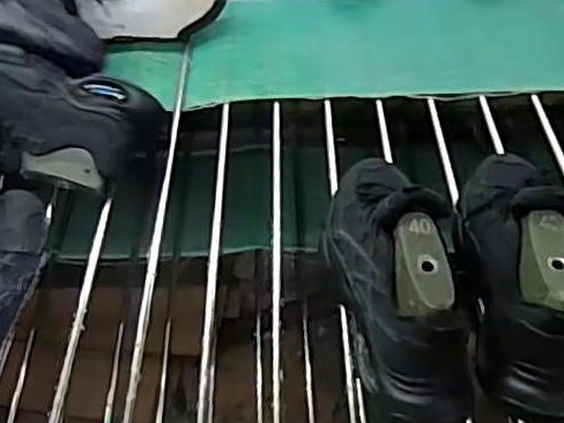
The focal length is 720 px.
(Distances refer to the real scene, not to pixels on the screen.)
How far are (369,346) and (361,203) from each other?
154mm

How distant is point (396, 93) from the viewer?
3.440ft

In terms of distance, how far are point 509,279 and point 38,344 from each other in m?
0.777

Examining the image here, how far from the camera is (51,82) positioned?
0.915 metres

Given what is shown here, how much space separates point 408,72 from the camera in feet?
3.529

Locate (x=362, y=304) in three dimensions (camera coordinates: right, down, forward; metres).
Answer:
(0.075, 0.088, 0.709)

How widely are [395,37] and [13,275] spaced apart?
0.706 metres

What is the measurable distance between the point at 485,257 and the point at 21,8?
0.692 meters

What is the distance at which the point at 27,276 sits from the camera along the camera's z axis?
0.748 m

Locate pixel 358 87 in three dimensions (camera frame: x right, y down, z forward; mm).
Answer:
(109, -183, 1044)

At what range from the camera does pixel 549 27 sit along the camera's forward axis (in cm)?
118.5

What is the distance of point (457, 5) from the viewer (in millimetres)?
1237

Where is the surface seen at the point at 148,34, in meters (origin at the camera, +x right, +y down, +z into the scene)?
(-0.221, -0.292, 1.143)

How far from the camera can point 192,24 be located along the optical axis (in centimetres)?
116.3

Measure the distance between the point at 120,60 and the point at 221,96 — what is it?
0.197 meters

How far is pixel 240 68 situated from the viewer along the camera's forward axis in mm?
1096

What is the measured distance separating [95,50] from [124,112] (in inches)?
4.48

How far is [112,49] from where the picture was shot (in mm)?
1129
